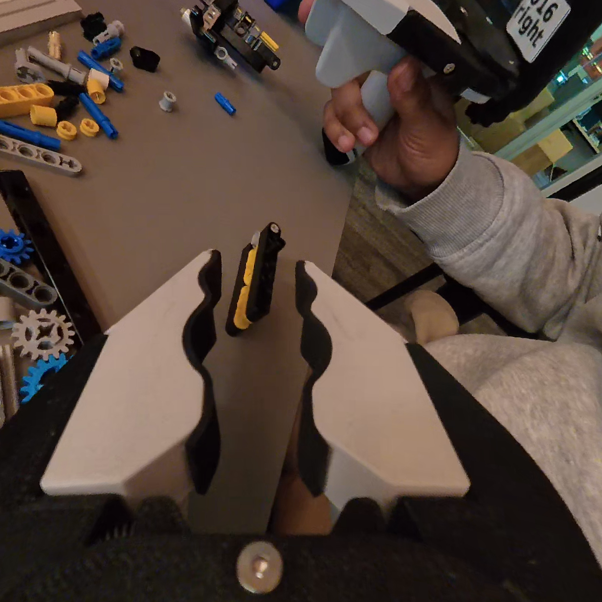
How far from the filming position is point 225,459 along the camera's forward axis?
14.7 cm

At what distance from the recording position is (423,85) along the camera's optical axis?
9.40 inches

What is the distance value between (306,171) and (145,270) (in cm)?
16.6

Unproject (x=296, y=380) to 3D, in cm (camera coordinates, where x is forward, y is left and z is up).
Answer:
(18.8, 0.4, -3.8)

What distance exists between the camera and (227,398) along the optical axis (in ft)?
0.522

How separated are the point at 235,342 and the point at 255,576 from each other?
0.414ft

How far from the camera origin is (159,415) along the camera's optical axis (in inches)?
2.87

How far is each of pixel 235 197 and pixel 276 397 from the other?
0.114m

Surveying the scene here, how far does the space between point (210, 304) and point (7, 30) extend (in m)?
0.167

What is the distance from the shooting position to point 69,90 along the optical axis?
169 mm

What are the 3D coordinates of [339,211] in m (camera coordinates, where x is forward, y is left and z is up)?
(0.291, -0.026, 0.065)

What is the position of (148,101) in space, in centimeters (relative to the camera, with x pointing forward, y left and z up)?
(20.8, 8.4, 10.9)

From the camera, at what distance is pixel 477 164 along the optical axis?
303 mm

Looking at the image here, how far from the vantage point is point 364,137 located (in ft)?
0.914

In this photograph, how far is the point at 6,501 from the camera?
0.057m

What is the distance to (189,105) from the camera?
0.231 m

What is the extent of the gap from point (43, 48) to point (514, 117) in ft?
14.988
